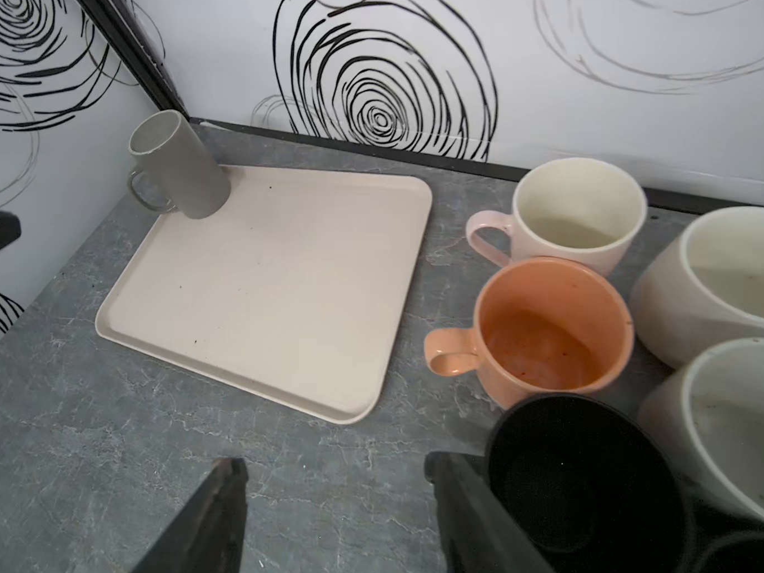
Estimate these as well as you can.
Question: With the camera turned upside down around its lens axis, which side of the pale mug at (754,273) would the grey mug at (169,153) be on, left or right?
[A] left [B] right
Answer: [B]

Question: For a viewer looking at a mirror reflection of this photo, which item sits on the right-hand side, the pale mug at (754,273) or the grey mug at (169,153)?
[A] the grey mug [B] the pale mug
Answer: [A]

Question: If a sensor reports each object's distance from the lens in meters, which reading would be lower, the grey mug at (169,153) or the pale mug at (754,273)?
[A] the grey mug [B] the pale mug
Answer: [B]

